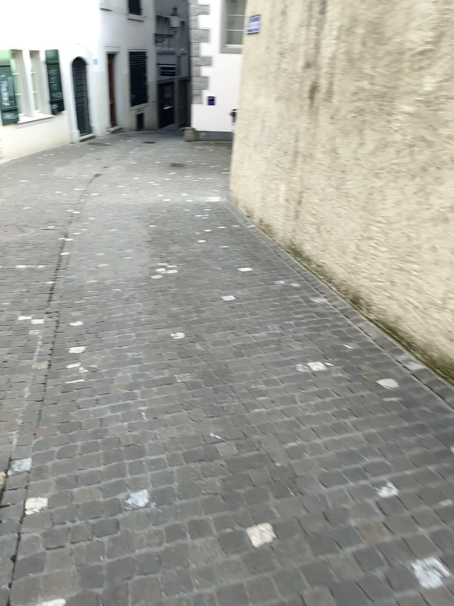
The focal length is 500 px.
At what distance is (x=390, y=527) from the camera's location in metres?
1.88

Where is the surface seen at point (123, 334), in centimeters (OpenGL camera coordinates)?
(-76, -28, -371)

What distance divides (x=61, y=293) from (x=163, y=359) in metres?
1.71

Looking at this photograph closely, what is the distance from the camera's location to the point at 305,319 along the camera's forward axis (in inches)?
153

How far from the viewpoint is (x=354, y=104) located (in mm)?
4012

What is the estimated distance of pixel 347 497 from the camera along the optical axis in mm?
2037

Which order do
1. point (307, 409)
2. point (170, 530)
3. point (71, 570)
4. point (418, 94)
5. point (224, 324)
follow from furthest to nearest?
point (224, 324) → point (418, 94) → point (307, 409) → point (170, 530) → point (71, 570)

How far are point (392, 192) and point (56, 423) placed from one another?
2586mm

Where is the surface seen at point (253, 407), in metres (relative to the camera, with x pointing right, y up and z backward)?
(0.15, -0.60, -2.71)

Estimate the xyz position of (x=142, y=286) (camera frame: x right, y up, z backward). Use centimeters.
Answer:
(-78, 9, -467)

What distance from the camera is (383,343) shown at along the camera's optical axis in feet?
11.4

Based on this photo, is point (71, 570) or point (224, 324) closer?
point (71, 570)

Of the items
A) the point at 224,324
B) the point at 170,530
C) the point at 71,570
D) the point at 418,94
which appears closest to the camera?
the point at 71,570

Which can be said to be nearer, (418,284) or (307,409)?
(307,409)

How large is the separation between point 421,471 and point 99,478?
1403 mm

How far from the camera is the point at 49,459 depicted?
232 centimetres

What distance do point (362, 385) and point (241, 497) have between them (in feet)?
3.80

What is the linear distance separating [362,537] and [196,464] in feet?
2.53

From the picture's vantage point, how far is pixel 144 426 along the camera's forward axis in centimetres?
256

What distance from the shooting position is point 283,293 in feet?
14.6

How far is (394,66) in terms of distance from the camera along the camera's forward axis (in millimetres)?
3379

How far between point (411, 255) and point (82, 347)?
2287 mm

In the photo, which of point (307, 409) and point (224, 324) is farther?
point (224, 324)
